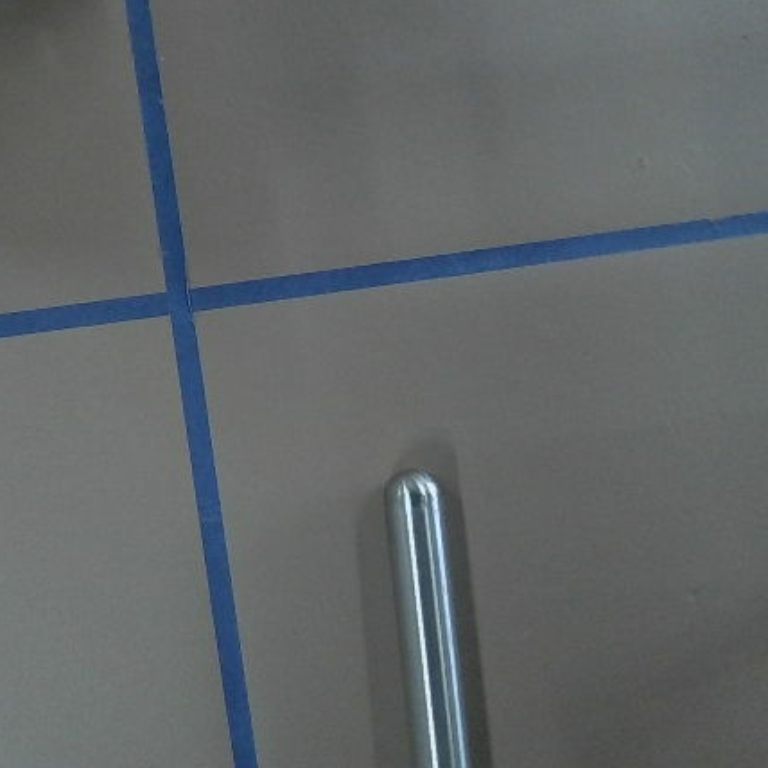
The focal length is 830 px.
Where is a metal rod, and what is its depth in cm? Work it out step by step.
Position in the image: (413, 499)
Opposite edges: (401, 623), (455, 617)
Span in pixels = sqrt((455 - 401)^2 + (623 - 617)^2) = 54 px
True span: about 2.3 cm
Depth = focal length * true span / span in pixels = 830 * 2.3 / 54 = 35.4 cm
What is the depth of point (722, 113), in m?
0.362
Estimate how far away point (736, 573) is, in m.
0.369
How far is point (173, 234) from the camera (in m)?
0.348
